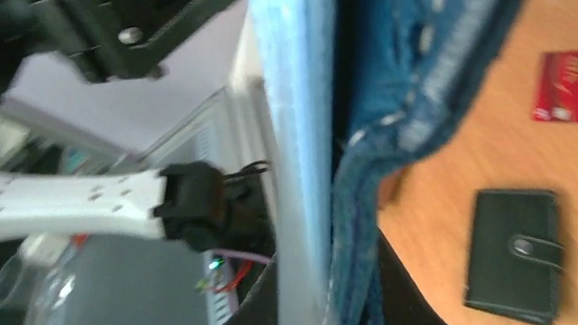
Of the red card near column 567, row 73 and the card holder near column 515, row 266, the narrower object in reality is the red card.
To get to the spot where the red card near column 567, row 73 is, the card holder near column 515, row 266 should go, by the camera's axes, 8.7 cm to the right, 16.9 cm up and 7.6 cm forward.
